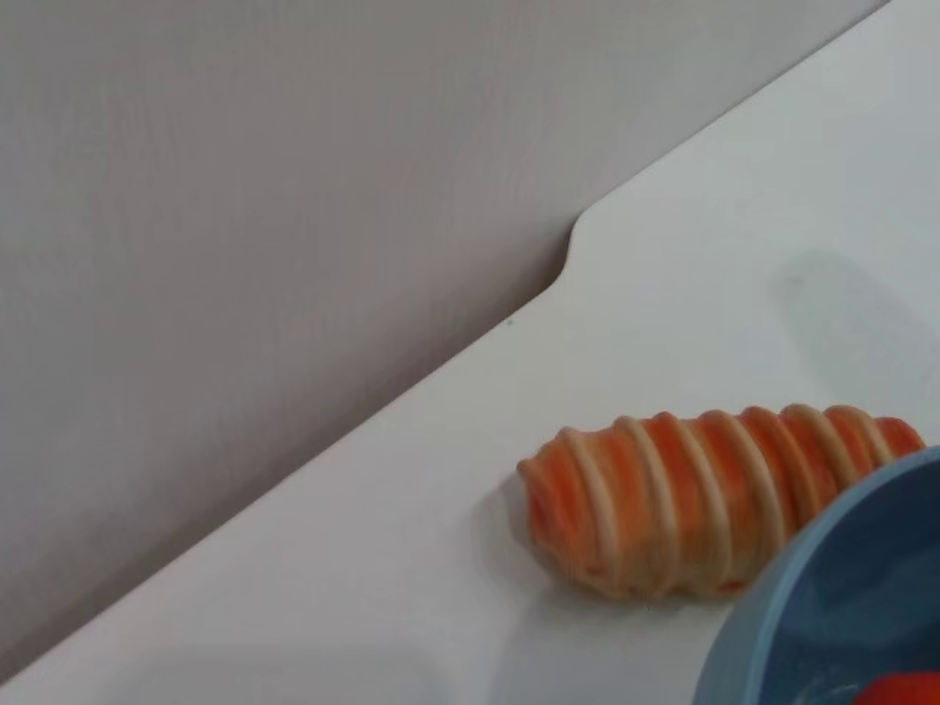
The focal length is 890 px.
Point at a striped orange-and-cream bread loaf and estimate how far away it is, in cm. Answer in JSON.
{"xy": [705, 501], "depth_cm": 29.1}
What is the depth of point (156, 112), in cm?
23.5
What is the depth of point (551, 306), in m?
0.400
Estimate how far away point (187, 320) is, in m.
0.286
